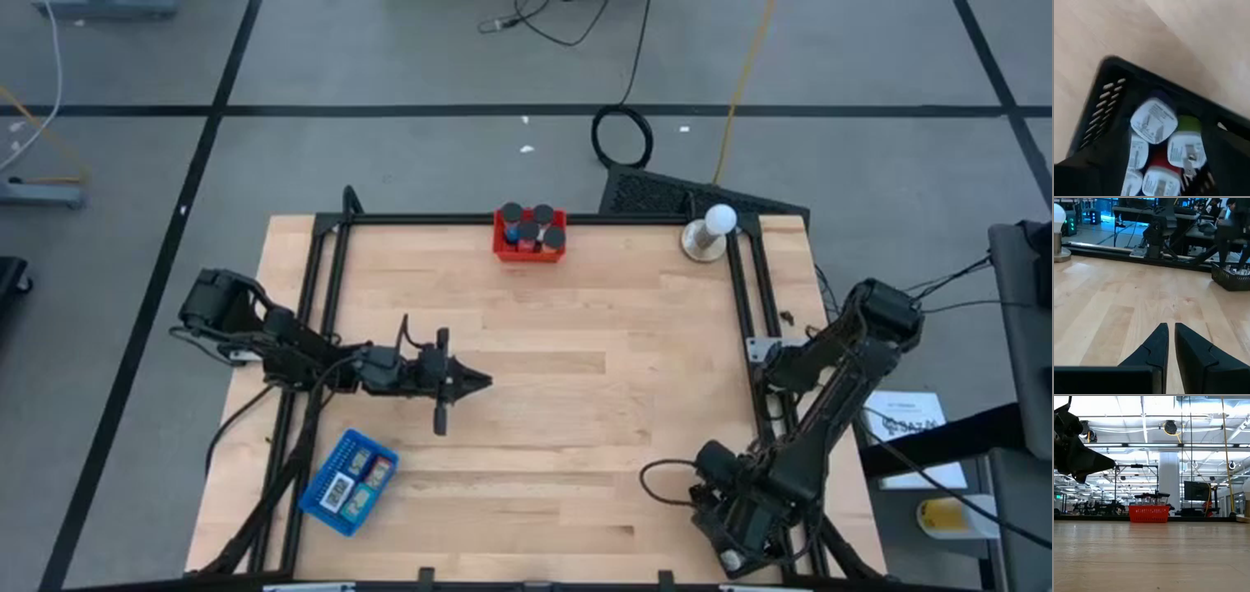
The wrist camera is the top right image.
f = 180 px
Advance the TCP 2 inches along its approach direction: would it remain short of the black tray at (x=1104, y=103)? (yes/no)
No.
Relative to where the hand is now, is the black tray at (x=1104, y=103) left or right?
Left.
